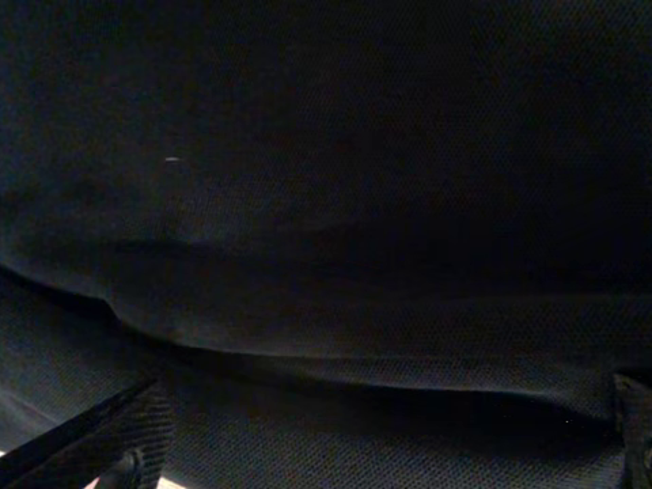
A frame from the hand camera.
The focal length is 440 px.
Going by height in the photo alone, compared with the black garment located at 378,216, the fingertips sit lower.
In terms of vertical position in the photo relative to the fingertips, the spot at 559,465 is further down.
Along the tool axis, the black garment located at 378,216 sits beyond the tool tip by 3 cm.
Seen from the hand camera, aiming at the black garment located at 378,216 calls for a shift up.
